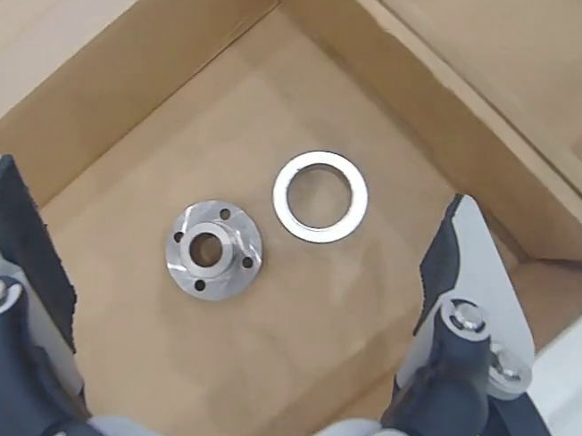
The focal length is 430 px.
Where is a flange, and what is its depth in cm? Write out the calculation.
Location: (214, 250)
Opposite edges: (214, 200), (214, 300)
Size in the image = 300 - 200 = 100 px
True size ≈ 5.6 cm
Distance = focal length · true size / size in the image = 430 · 5.6 / 100 = 24.1 cm
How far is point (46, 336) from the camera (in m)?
0.080
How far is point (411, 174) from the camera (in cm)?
23.2
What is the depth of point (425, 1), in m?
0.248
